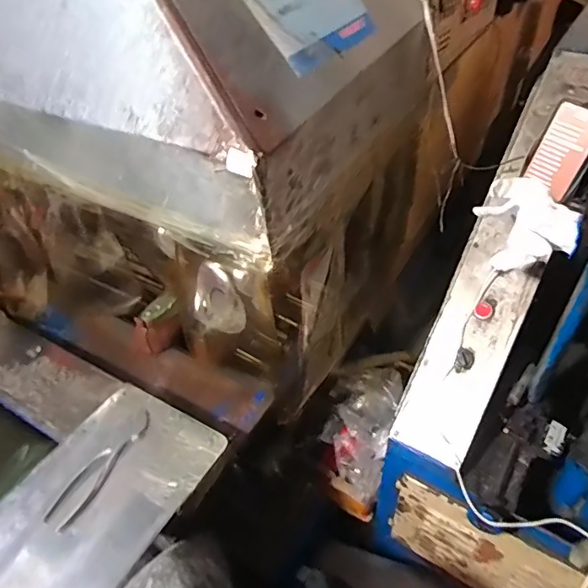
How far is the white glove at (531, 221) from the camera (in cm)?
67.3
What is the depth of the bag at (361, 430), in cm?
115.1
